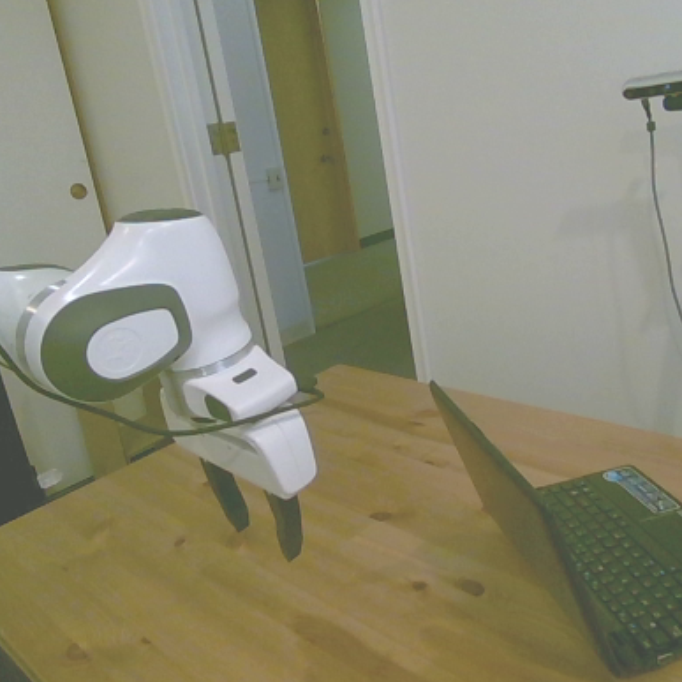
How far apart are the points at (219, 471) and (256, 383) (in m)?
0.162
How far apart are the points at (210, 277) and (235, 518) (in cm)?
28.8
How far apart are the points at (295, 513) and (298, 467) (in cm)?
8.5
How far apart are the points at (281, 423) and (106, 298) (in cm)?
17.4
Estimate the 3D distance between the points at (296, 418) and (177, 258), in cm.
16.9
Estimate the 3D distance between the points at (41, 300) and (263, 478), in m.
0.233
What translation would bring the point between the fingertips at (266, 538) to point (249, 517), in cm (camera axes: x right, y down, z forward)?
-2.6, -1.2, 2.9
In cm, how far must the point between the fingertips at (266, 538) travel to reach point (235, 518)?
4.3
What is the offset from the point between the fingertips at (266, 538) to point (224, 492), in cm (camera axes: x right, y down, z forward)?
-4.4, -4.6, 0.3
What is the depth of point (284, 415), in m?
0.598
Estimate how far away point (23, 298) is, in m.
0.545
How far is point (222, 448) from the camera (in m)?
0.646
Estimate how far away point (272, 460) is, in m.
0.582
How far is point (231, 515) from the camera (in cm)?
71.8
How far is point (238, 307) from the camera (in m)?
0.612
